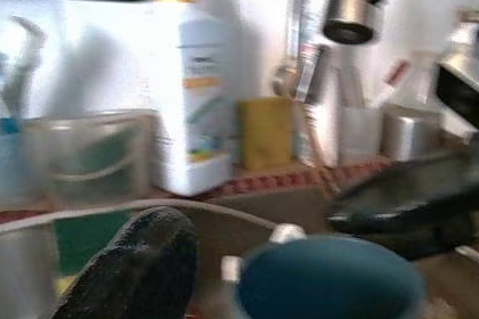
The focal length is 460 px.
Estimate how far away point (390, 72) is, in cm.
67.4
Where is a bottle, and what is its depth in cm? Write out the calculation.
Position in the image: (188, 39)
Opposite edges: (149, 86), (222, 83)
Apparent size = √((222 − 149)² + (86 − 83)²) = 73 px
Physical size ≈ 7.5 cm
Depth = focal length × physical size / apparent size = 460 × 7.5 / 73 = 47.3 cm
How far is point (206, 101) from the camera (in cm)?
49.0
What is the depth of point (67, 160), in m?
0.427
